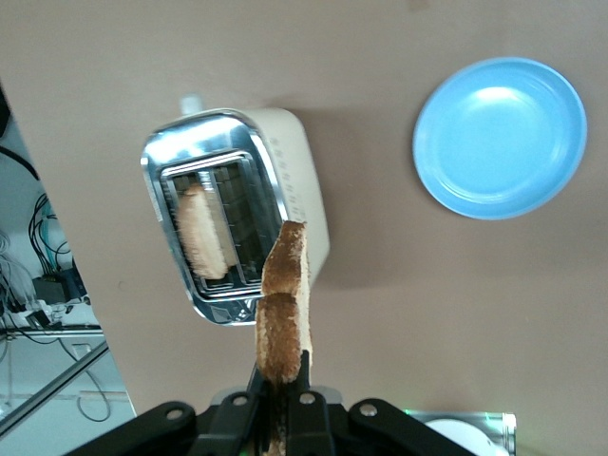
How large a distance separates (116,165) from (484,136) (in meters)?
0.576

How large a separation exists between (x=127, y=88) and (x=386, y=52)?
39.8cm

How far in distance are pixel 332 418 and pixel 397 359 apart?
1.811 ft

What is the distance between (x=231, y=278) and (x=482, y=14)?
43.6cm

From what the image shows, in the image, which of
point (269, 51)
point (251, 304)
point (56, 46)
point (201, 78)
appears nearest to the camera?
point (251, 304)

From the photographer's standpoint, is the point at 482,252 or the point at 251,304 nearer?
the point at 251,304

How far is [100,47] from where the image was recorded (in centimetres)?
56.4

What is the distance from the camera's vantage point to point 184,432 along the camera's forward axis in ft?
0.348

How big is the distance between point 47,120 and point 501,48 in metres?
0.707

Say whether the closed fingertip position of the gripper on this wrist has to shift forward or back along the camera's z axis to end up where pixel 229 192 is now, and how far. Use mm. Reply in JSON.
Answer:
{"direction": "forward", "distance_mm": 249}

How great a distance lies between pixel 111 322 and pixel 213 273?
487mm

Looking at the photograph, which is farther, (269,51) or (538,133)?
(269,51)

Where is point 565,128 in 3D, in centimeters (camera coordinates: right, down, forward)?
(31.7, -12.7, 44.7)

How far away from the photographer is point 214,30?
51.8cm

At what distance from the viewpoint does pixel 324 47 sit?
0.492 meters

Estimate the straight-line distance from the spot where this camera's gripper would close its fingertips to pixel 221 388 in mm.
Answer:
645

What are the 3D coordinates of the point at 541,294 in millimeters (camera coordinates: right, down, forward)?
(341, 92, 532)

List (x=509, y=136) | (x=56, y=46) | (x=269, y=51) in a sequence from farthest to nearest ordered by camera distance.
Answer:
(x=56, y=46) → (x=269, y=51) → (x=509, y=136)

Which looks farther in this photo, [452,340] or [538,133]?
[452,340]

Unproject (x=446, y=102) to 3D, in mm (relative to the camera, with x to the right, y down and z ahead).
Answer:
(179, -166, 467)

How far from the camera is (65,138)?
0.630m

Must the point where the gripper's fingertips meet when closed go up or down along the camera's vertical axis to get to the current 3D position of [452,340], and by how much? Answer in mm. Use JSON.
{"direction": "down", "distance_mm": 112}

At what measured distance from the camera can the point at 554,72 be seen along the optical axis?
0.424 meters

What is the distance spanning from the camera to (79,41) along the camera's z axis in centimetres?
56.8

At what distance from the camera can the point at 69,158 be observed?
64.1 cm

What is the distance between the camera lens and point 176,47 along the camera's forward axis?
53.7 centimetres

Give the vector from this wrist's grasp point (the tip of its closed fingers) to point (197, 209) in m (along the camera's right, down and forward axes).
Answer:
(-0.103, -0.086, 0.215)
